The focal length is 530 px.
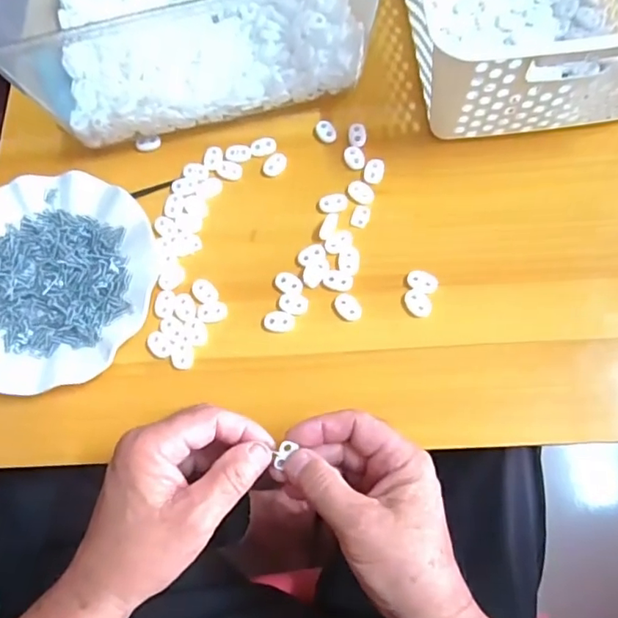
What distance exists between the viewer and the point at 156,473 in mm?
295

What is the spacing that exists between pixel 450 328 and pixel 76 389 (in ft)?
0.969

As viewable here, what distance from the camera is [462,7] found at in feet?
1.626

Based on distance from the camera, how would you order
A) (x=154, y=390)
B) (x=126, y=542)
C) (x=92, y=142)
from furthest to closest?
(x=92, y=142)
(x=154, y=390)
(x=126, y=542)

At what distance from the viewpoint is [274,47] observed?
47.2 centimetres

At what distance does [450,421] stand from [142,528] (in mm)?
233

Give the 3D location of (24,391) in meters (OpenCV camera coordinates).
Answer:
(-0.211, 0.061, 0.395)

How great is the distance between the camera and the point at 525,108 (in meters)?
0.416

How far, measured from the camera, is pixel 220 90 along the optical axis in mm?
468

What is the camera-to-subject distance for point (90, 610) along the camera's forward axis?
27.4 cm

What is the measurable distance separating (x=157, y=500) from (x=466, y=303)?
273 mm

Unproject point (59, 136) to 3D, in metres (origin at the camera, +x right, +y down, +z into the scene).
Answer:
(-0.234, -0.161, 0.499)

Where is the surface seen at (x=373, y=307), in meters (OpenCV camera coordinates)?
(0.051, -0.001, 0.418)

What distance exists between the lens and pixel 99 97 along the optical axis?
1.533 ft

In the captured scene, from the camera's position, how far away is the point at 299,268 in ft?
1.409

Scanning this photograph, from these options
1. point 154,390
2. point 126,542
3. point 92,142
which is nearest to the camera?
point 126,542

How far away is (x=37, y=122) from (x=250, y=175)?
214 millimetres

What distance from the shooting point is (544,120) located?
0.434 meters

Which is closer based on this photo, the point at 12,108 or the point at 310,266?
the point at 310,266

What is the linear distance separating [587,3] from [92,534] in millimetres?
575

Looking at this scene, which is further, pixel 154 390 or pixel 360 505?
pixel 154 390

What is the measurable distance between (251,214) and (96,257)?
132 millimetres
